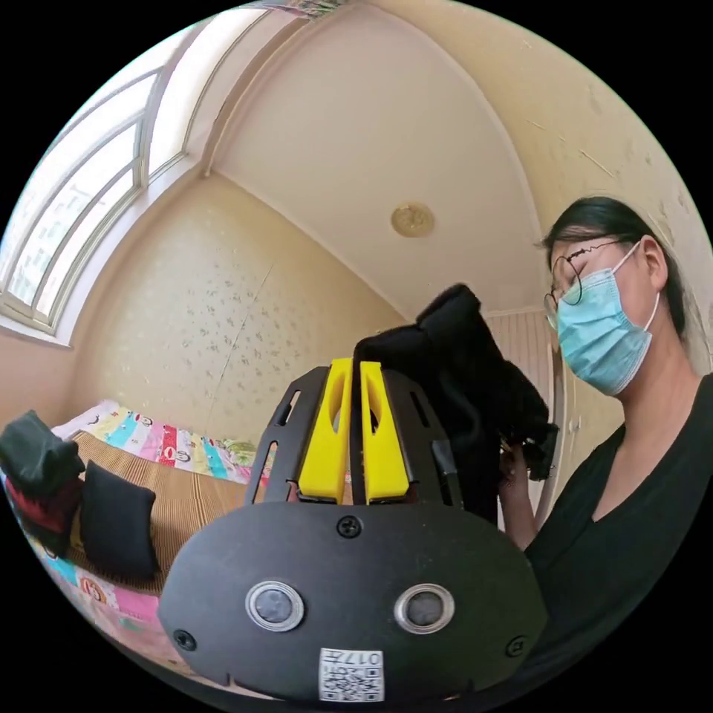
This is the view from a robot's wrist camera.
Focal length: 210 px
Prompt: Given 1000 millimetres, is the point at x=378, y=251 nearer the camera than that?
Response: no

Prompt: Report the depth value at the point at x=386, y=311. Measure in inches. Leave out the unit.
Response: 130.8

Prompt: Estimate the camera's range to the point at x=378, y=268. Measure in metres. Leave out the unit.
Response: 2.667

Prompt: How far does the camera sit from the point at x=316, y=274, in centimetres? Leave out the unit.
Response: 238.8

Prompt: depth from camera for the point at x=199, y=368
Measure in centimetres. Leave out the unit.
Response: 150.4

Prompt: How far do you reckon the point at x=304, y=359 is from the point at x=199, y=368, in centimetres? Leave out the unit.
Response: 110.8

